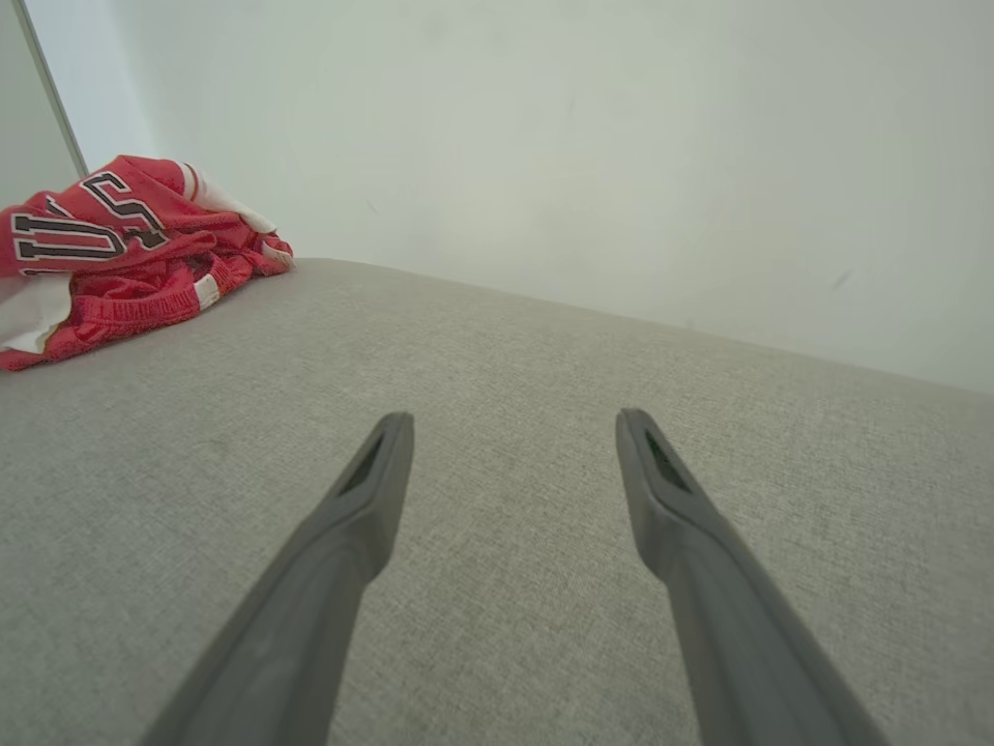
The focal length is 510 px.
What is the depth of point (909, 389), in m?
0.26
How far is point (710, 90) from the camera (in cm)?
43.1
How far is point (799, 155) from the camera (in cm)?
41.8
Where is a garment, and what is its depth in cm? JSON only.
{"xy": [105, 260], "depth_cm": 33.5}
